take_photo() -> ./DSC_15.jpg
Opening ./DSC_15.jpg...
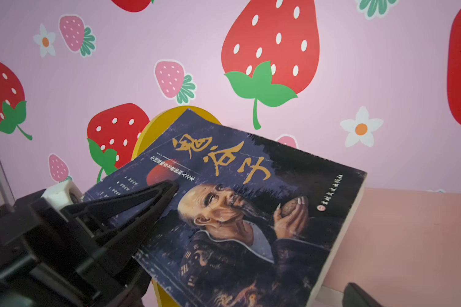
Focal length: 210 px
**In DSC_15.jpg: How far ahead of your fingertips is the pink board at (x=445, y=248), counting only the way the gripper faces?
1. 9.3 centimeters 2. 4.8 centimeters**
2.

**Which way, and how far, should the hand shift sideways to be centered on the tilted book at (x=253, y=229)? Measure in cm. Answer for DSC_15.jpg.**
Right 1.0 centimeters

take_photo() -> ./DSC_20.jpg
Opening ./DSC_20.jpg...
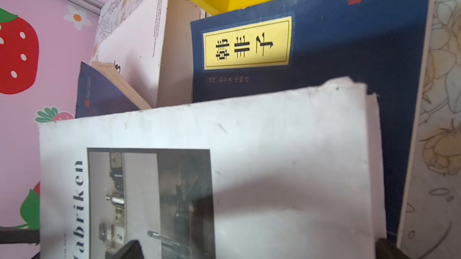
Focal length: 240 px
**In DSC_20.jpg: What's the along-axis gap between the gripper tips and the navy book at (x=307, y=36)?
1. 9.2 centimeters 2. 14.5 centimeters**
1.

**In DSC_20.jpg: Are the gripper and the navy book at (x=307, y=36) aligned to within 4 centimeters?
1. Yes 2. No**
2.

